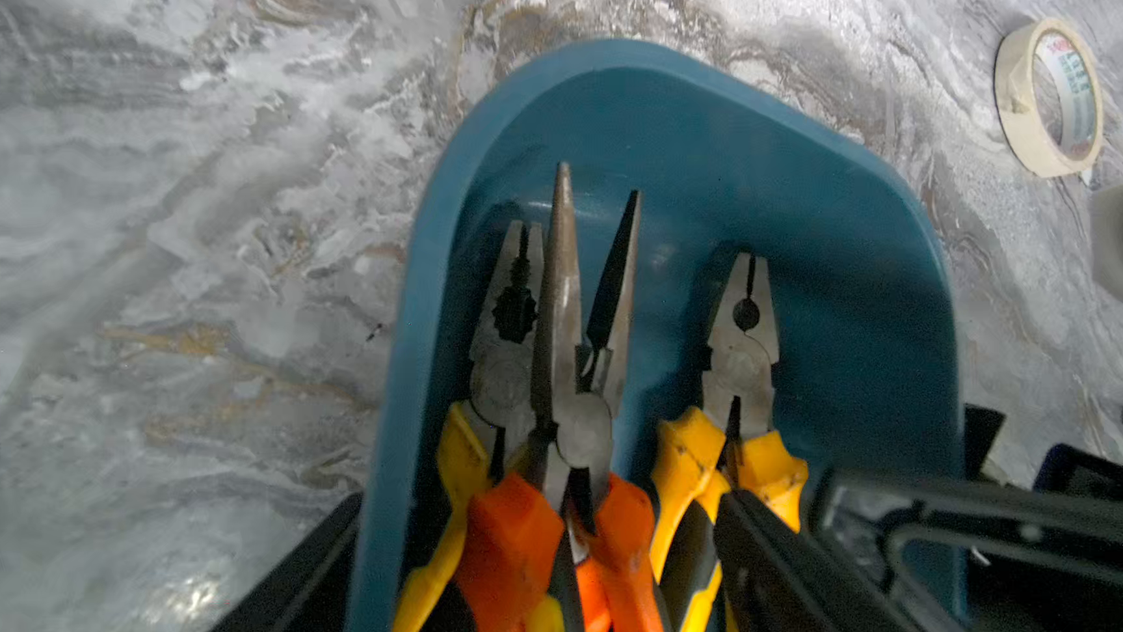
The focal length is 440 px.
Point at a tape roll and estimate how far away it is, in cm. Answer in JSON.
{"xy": [1050, 41], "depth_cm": 29.1}
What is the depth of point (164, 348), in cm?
11.2
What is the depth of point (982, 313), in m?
0.25
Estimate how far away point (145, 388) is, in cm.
11.0
